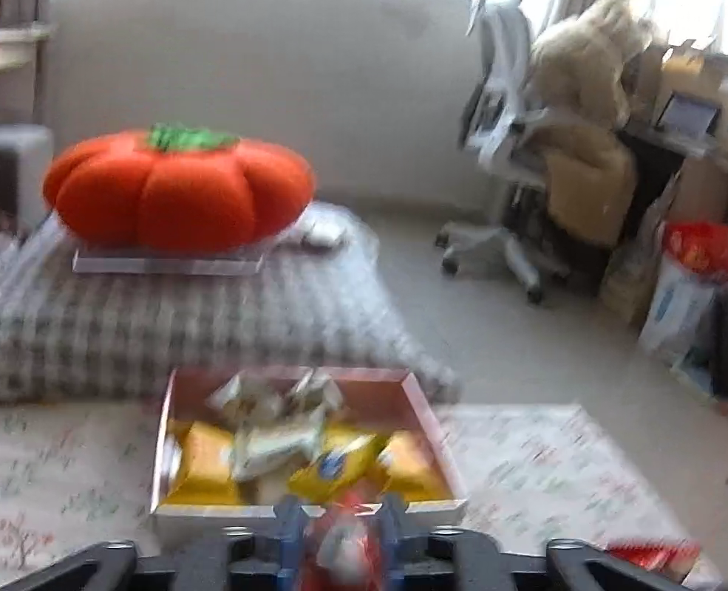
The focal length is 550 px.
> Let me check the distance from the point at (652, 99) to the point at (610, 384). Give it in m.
1.54
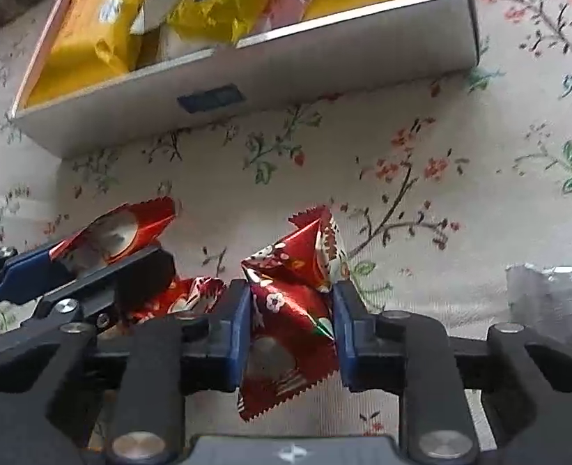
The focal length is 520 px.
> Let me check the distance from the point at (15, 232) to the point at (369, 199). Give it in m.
0.22
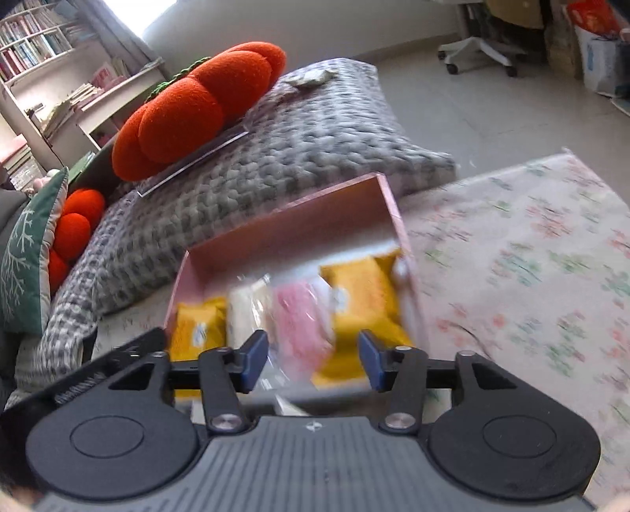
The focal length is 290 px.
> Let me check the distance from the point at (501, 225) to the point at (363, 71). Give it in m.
0.55
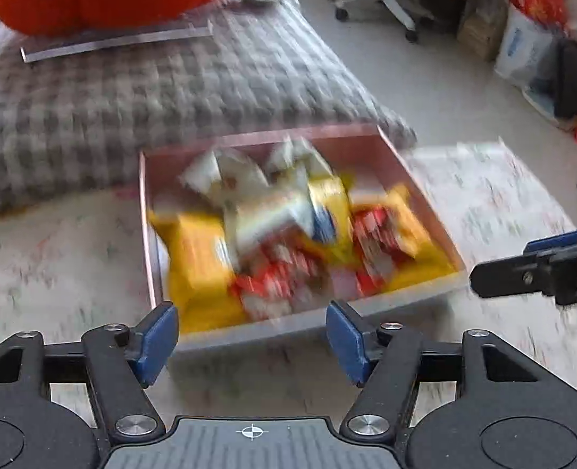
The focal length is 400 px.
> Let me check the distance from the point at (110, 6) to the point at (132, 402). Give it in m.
0.41
